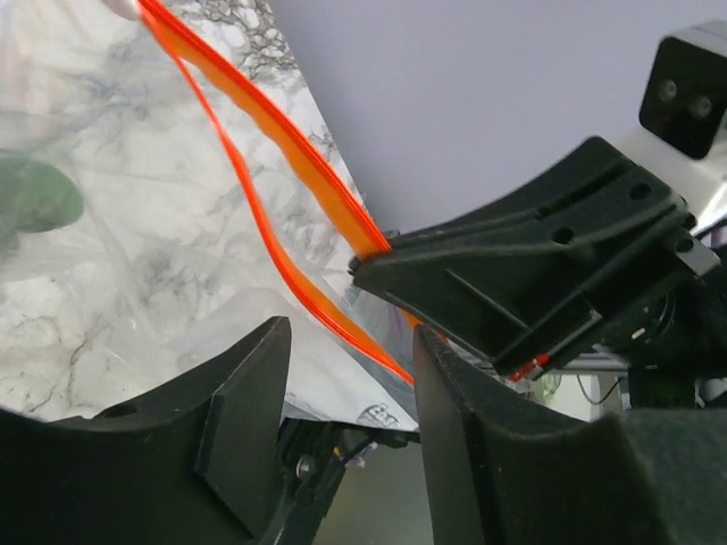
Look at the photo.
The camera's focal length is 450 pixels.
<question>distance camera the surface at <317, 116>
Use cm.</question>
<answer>Approximately 59.5 cm.</answer>
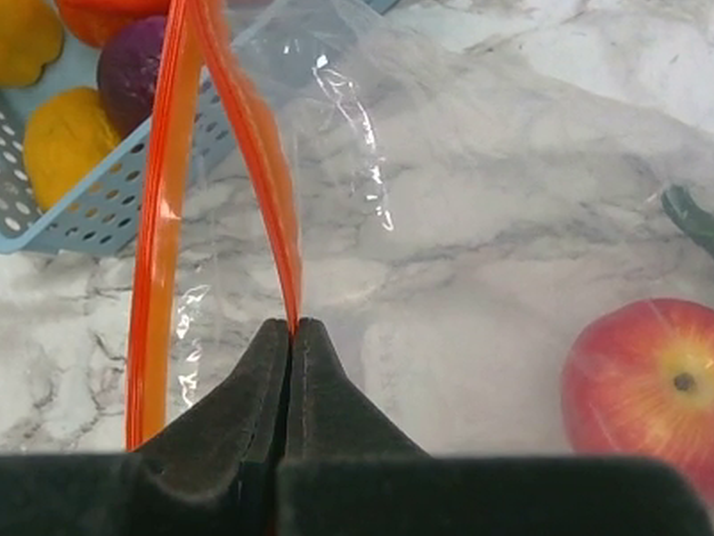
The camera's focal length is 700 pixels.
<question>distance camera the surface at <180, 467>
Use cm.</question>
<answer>Approximately 7.3 cm.</answer>
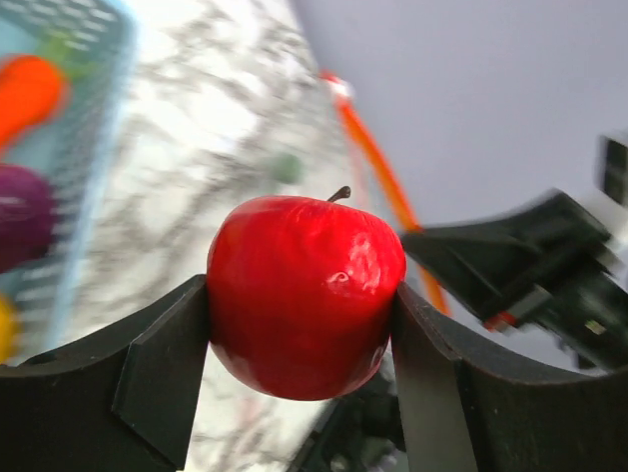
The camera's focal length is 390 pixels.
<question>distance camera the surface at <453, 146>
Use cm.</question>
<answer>Approximately 64.6 cm.</answer>
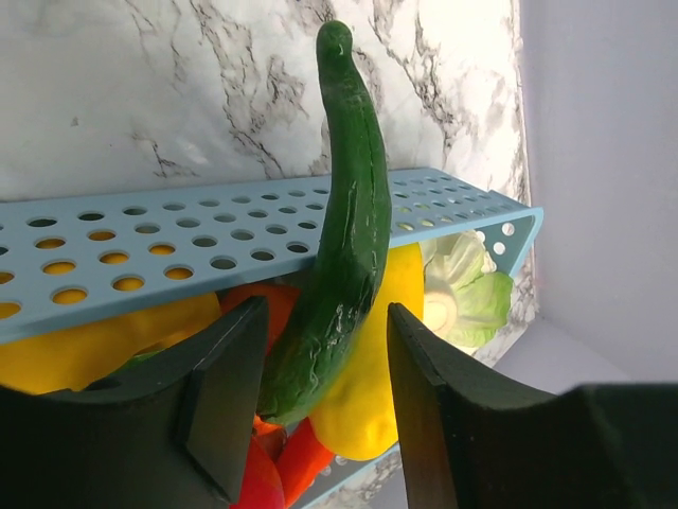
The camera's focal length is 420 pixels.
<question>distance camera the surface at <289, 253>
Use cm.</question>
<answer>Approximately 14.6 cm.</answer>
